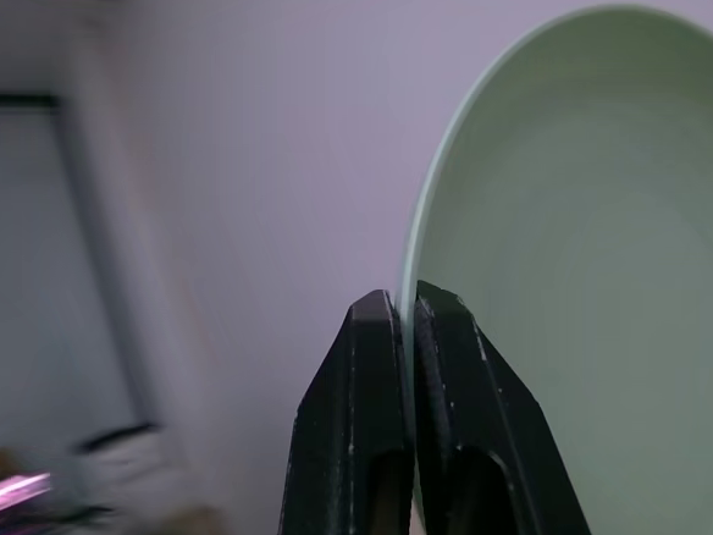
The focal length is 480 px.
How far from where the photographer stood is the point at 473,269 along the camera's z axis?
0.375ft

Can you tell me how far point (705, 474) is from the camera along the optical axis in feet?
0.45

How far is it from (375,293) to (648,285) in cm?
10.0

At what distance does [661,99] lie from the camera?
138 mm

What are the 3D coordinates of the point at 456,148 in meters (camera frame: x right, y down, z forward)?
(0.020, -0.024, 0.098)

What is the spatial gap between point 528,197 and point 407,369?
0.226 ft

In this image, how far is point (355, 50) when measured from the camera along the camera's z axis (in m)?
0.84

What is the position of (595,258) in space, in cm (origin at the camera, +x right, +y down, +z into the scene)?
(6.7, -0.3, 13.4)

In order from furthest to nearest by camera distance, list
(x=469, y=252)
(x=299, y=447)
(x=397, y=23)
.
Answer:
1. (x=397, y=23)
2. (x=469, y=252)
3. (x=299, y=447)

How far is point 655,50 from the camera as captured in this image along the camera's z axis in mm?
128

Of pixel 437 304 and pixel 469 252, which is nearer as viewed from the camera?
pixel 437 304

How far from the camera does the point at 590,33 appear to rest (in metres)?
0.12

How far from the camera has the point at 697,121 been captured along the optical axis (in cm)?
14.3

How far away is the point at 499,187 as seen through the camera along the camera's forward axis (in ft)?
0.39

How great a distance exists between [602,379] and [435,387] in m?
0.08

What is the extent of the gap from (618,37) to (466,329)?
0.314ft

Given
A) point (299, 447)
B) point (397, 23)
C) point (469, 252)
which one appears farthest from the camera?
point (397, 23)

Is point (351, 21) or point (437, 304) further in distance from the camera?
point (351, 21)

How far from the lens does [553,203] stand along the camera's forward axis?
5.04 inches

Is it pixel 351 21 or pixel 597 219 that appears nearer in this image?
pixel 597 219

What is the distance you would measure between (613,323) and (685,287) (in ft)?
0.10

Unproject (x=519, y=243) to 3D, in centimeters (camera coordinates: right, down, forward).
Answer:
(4.2, -0.6, 12.3)

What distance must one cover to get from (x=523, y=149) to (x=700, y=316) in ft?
0.26
